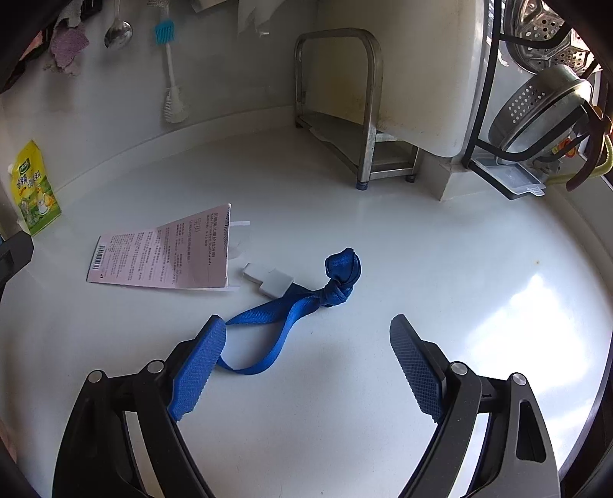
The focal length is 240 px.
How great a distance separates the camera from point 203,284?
147 mm

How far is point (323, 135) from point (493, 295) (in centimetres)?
27.3

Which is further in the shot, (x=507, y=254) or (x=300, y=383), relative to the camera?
(x=507, y=254)

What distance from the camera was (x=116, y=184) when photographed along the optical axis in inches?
11.10

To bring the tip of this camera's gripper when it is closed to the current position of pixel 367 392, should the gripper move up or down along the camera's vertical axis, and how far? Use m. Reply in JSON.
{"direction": "down", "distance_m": 0.041}

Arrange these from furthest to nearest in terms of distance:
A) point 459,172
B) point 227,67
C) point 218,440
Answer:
point 227,67 > point 459,172 > point 218,440

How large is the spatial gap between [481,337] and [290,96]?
1.379 feet

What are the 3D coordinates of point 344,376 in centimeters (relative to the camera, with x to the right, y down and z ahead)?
(2.2, 6.8, 12.7)

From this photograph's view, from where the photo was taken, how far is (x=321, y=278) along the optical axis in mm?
171

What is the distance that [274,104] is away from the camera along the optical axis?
1.089 feet

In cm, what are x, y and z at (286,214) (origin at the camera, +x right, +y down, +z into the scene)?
(-2.0, -4.3, 21.5)

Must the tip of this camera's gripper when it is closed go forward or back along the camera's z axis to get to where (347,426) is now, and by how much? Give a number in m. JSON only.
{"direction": "back", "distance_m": 0.022}

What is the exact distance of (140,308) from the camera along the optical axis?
15.1 centimetres

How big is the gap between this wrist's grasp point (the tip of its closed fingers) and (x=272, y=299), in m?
0.041

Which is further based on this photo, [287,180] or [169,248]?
[287,180]

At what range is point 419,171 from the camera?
0.247 m

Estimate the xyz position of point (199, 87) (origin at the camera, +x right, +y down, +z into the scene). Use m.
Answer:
(-0.168, -0.268, 0.262)

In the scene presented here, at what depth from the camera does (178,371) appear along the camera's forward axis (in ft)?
0.225

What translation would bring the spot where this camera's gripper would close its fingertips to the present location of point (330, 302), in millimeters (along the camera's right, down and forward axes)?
(13, -10, 18)

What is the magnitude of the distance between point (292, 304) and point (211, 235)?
2.76 inches

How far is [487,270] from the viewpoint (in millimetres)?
174

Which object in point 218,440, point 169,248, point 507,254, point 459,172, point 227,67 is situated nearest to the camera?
point 218,440

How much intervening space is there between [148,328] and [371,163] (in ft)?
0.806

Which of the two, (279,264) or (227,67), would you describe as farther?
(227,67)

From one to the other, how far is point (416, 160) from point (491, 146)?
0.094 m

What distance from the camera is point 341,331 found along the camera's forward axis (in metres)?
0.145

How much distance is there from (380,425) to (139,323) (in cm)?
18.0
